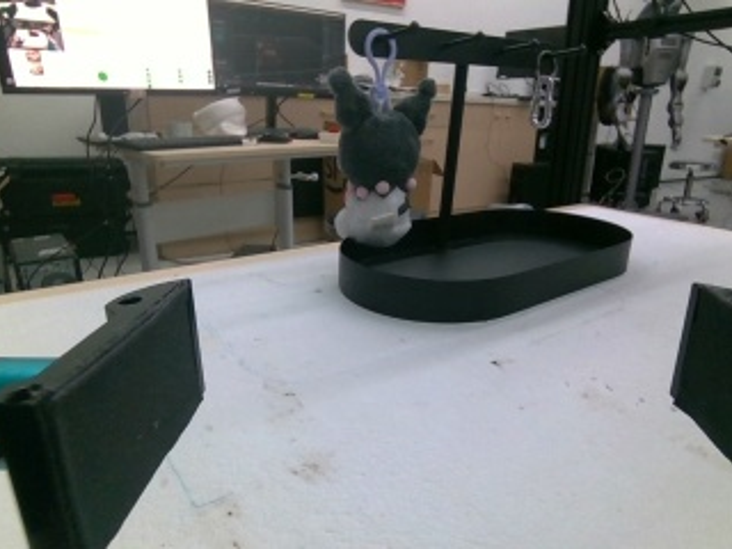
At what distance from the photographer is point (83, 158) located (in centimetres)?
237.1

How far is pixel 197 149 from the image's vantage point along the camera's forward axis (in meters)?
1.444

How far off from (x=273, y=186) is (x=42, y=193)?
42.03 inches

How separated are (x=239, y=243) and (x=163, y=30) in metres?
1.044

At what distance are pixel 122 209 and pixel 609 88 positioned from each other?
10.048 ft

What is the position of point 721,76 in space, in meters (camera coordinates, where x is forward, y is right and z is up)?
(3.350, 2.496, 1.390)

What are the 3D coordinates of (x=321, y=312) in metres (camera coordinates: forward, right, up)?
(0.345, -0.030, -0.026)

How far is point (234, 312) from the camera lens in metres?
0.343

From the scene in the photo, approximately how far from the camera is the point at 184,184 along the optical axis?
229.6 centimetres

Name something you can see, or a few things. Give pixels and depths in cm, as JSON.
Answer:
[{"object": "lilac clip", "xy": [376, 51], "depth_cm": 35.9}]

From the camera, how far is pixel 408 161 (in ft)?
1.225

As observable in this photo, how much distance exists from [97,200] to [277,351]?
248.9 centimetres

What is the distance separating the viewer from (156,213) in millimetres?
1792

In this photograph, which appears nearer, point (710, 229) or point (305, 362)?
point (305, 362)

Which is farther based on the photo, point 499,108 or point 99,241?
point 499,108

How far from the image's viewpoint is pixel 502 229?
0.540 meters

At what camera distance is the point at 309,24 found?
1906 mm

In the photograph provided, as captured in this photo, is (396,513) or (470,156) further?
(470,156)
